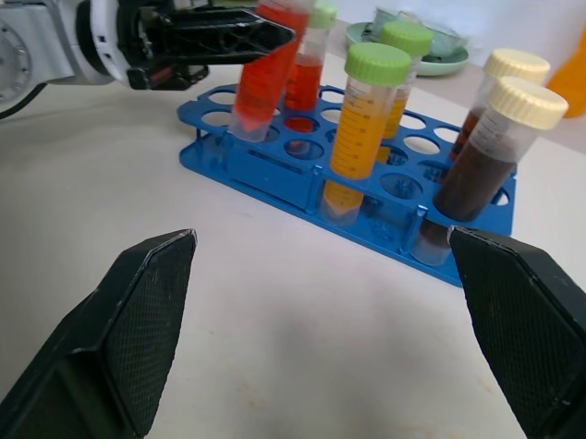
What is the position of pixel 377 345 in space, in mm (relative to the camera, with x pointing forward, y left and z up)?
(199, -46, -69)

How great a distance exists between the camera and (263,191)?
0.279m

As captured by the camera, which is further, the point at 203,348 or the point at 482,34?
the point at 482,34

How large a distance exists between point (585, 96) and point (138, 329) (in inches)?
24.12

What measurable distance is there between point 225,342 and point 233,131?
5.69 inches

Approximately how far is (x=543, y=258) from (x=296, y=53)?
0.647ft

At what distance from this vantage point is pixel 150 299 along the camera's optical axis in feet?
0.235

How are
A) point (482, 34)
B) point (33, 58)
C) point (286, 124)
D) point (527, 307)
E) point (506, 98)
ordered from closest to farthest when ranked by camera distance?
point (527, 307) < point (506, 98) < point (33, 58) < point (286, 124) < point (482, 34)

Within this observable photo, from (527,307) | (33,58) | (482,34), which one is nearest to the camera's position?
(527,307)

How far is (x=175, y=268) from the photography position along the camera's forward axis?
8.5 cm

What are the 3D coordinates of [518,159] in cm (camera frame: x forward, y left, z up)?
(19.4, -12.0, 3.2)

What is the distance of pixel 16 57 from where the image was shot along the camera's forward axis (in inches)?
8.72

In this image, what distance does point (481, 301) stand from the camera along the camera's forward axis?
85 mm

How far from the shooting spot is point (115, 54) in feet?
0.704

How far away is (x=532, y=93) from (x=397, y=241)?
118 millimetres

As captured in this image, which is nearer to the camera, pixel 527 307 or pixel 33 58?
pixel 527 307

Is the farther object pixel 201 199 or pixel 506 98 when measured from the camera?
pixel 201 199

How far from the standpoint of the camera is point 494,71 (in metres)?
0.222

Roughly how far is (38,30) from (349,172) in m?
0.211

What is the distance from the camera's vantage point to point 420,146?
1.107 ft

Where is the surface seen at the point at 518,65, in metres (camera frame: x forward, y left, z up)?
(0.211, -0.131, 0.090)

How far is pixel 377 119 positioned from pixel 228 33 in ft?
0.321

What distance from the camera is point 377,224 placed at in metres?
0.262
